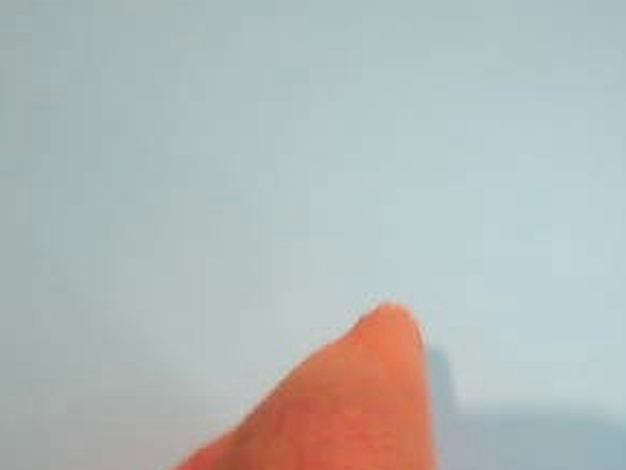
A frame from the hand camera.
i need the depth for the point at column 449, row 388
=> Approximately 31.7 centimeters.
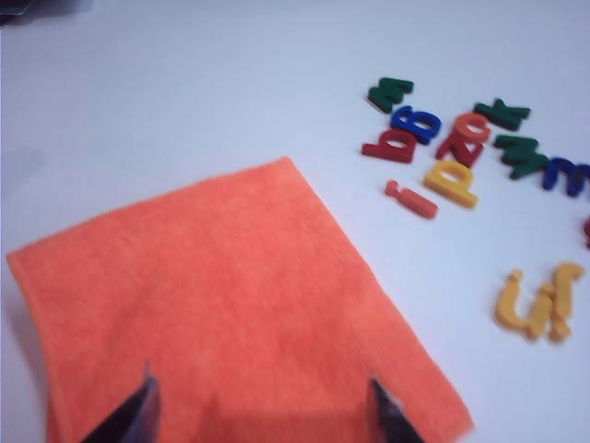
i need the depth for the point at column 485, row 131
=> Approximately 26.4 centimeters.
